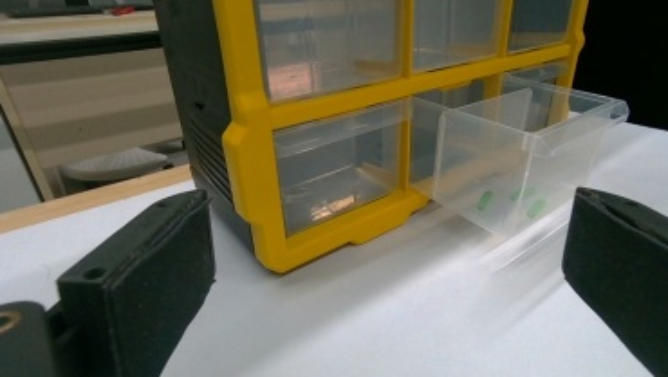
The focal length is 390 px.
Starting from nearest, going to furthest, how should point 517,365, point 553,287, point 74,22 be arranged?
1. point 517,365
2. point 553,287
3. point 74,22

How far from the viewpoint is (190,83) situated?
0.28 meters

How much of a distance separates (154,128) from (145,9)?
39.2cm

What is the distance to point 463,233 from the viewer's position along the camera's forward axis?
12.39 inches

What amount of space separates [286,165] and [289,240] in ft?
0.18

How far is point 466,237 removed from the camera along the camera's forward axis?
0.31 meters

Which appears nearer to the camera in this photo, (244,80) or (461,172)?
(244,80)

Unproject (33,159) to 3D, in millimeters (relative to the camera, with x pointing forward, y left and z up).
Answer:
(1163, 878, 85)

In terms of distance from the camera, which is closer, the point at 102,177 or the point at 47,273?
the point at 47,273

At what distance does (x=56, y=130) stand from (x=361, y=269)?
4.074 feet

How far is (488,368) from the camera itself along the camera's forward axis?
20.6cm

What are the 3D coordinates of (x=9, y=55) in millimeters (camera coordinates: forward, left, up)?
(783, 638, 264)

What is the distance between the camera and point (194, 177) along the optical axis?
35.6 centimetres

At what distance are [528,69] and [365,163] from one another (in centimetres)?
20.3

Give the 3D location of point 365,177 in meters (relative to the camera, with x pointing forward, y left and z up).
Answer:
(0.309, -0.025, 0.009)

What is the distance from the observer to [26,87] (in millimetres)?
1093

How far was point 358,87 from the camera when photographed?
26.9cm

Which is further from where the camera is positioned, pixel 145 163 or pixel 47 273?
pixel 145 163

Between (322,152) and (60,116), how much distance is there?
3.957 ft

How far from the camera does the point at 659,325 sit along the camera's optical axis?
0.07 m

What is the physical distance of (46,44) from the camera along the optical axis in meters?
0.82

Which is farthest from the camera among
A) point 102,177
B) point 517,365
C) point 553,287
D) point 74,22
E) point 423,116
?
point 102,177

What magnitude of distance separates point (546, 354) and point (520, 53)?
0.899 feet
